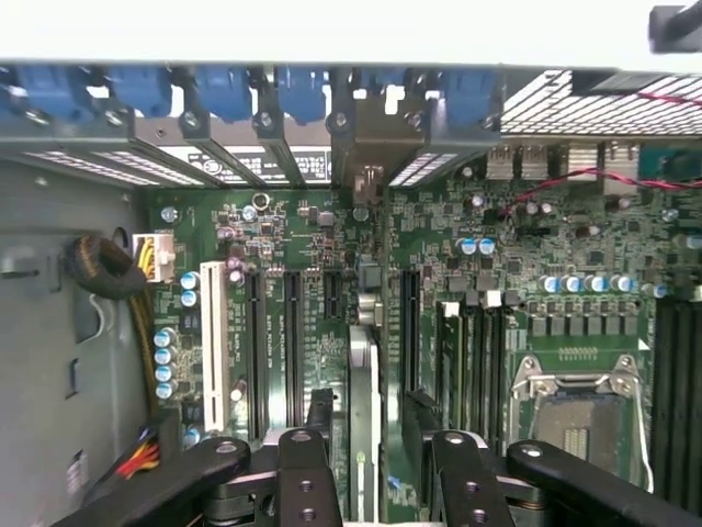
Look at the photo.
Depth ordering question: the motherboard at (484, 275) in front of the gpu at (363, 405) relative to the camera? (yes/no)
No
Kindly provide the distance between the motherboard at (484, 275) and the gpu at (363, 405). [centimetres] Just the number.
10.5
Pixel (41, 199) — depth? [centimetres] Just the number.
15.1
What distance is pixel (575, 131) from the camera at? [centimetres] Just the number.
18.9
